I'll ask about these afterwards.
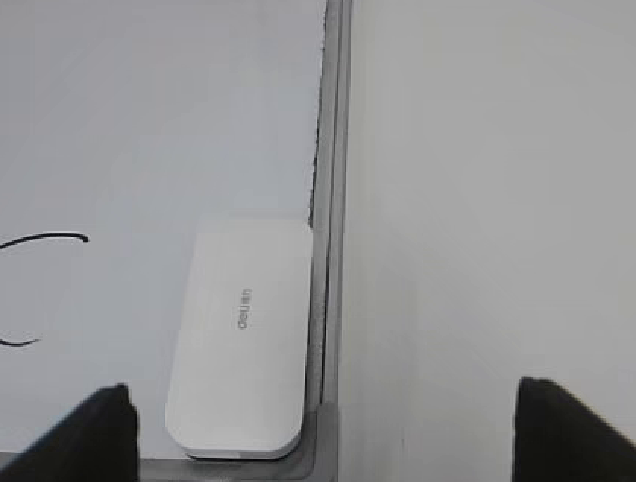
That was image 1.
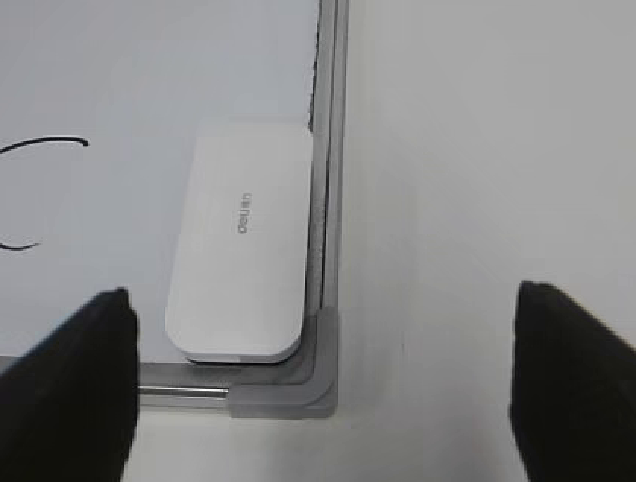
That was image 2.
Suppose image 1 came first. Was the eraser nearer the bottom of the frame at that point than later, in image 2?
yes
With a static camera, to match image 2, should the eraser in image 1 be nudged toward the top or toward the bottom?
toward the top
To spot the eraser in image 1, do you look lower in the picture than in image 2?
yes
